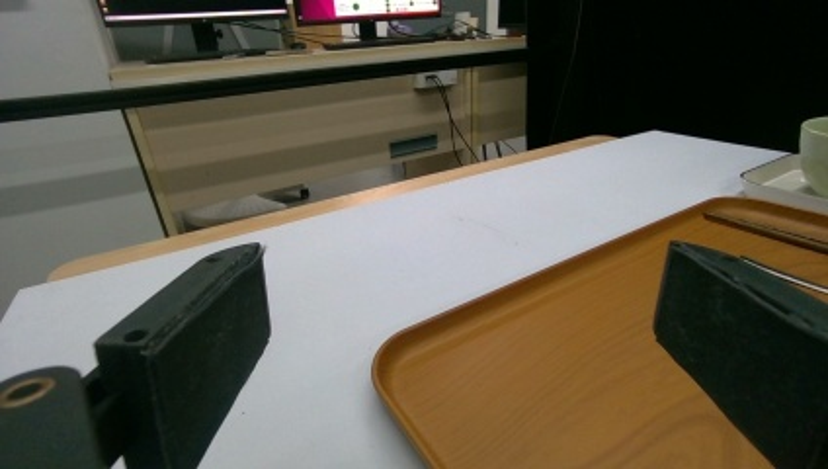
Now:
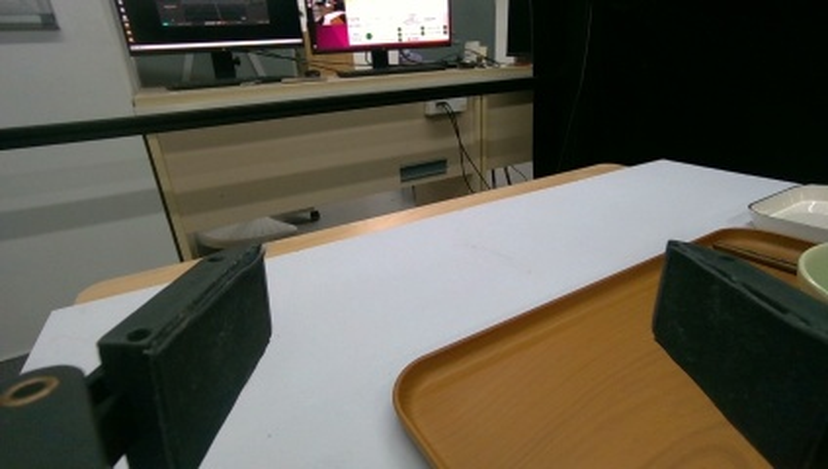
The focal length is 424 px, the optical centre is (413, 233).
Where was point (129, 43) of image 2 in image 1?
[104, 14]
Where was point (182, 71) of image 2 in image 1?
[162, 43]
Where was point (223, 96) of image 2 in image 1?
[205, 69]
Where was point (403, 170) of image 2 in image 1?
[393, 146]
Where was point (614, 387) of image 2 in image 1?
[601, 358]
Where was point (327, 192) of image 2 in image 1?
[315, 169]
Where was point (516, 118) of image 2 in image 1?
[508, 91]
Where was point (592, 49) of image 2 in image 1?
[585, 19]
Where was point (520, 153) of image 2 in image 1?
[512, 127]
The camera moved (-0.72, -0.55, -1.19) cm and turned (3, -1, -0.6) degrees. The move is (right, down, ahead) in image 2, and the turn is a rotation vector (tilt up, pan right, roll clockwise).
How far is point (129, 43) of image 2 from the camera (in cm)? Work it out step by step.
Same point in image 1: (104, 14)
Lens distortion: small
With the camera's turn undone = (104, 14) rotated by (-3, 1, 0.6) degrees = (125, 41)
Shift in x = 125 − 129 = -4 px, too small to triangulate
Depth by eye ≈ 138.6 cm
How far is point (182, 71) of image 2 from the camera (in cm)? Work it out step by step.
Same point in image 1: (162, 43)
Lens distortion: small
With the camera's turn undone = (162, 43) rotated by (-3, 1, 0.6) degrees = (179, 68)
Shift in x = 179 − 182 = -3 px, too small to triangulate
Depth by eye ≈ 174.0 cm
